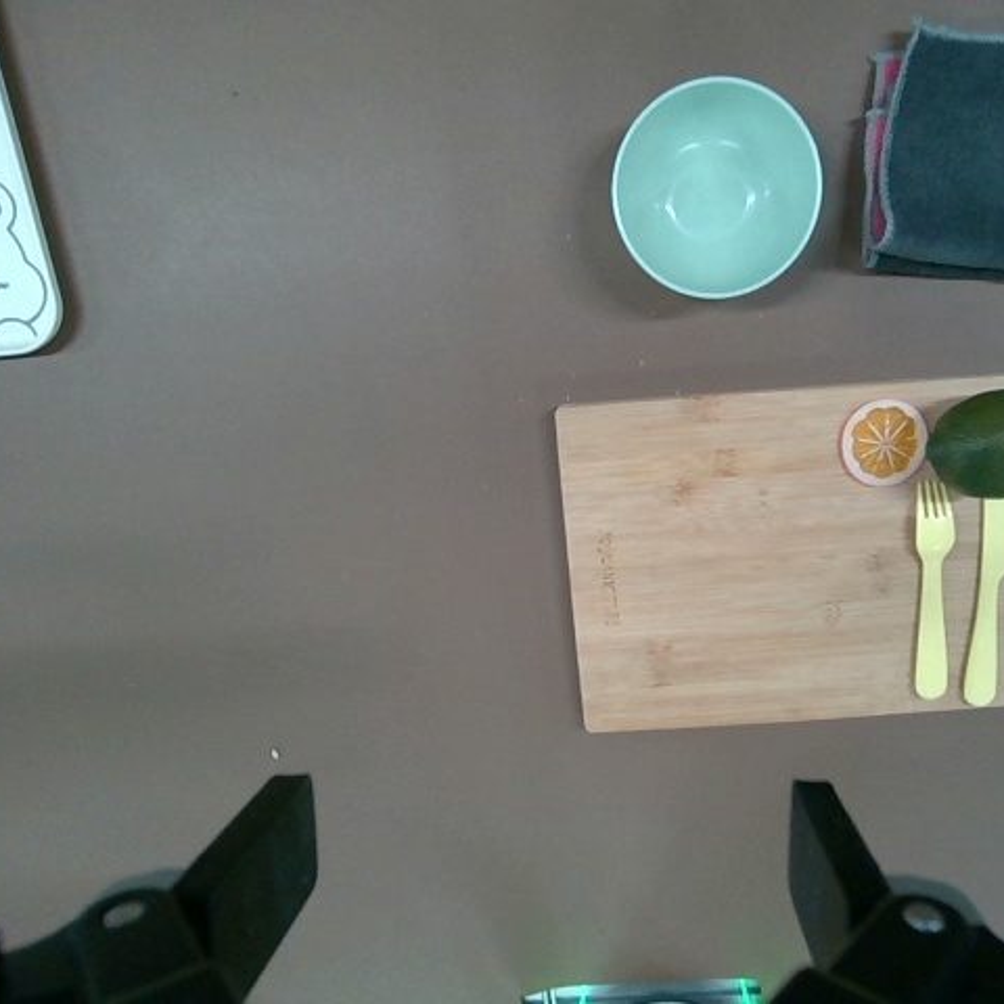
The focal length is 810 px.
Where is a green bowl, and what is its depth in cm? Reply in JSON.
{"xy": [718, 168], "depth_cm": 49.2}
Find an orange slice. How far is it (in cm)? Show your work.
Position in the image: (885, 429)
Edge pixels: (883, 400), (883, 486)
Size in the image = 486 − 400 = 86 px
Actual size ≈ 5.7 cm
Depth = focal length × actual size ÷ size in the image = 810 × 5.7 ÷ 86 = 53.7 cm
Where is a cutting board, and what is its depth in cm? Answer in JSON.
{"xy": [745, 580], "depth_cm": 56.0}
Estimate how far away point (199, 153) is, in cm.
51.3
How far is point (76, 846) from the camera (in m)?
0.64
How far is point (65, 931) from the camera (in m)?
0.10
